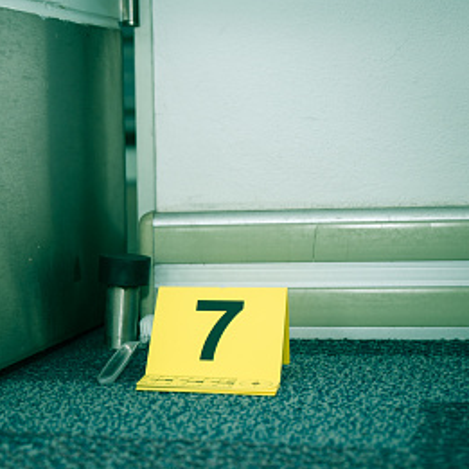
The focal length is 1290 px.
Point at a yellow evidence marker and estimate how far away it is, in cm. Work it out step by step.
Pixel: (218, 340)
Opposite edges: (148, 351), (288, 333)
Size in pixels = √((288 − 148)² + (351 − 333)²) = 141 px
Actual size ≈ 11.7 cm
Depth = focal length × actual size ÷ size in pixels = 1290 × 11.7 ÷ 141 = 107.0 cm
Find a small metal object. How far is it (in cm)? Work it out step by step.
Pixel: (123, 295)
Opposite edges: (115, 349), (126, 254)
Size in pixels = √((126 − 115)² + (349 − 254)²) = 96 px
Actual size ≈ 8.9 cm
Depth = focal length × actual size ÷ size in pixels = 1290 × 8.9 ÷ 96 = 119.6 cm
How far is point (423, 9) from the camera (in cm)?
117.2
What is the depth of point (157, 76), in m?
1.234
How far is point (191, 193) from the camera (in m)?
1.244
